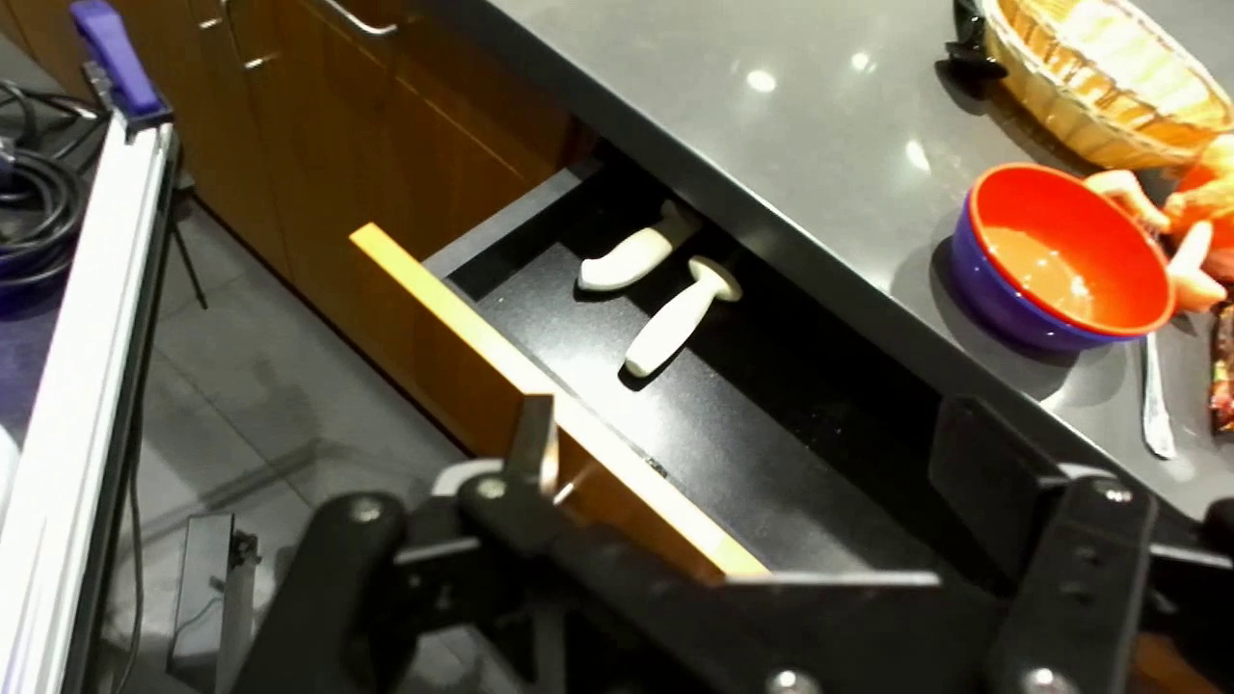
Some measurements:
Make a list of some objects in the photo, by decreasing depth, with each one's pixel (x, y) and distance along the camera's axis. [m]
- white handled utensil: [637, 254]; 0.570 m
- white handled utensil: [675, 322]; 0.542 m
- wicker basket: [1101, 76]; 0.540 m
- open drawer: [779, 438]; 0.530 m
- red and blue bowl: [1044, 259]; 0.498 m
- white handled utensil: [1157, 432]; 0.441 m
- purple clamp: [101, 28]; 0.421 m
- black cable: [51, 186]; 0.416 m

